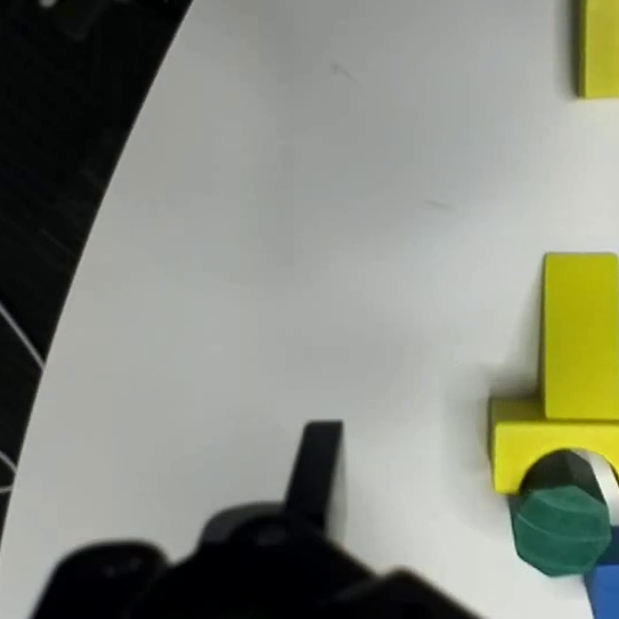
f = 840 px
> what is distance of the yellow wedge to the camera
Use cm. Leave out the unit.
33.5
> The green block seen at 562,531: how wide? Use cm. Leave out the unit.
3.7
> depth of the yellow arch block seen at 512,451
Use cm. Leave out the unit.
33.1
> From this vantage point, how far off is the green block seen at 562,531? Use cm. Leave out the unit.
32.0
